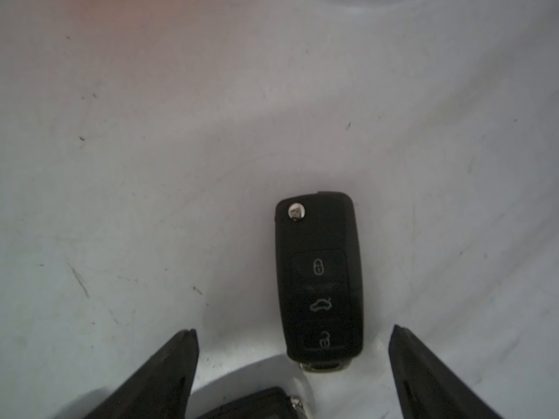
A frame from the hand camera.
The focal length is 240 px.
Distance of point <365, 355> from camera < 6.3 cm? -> no
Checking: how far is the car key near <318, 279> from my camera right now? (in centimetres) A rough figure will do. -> around 9 cm
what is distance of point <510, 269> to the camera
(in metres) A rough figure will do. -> around 0.10 m
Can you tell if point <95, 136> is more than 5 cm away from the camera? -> yes
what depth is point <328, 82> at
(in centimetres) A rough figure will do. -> around 11 cm
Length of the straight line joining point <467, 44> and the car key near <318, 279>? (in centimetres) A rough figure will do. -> around 12 cm
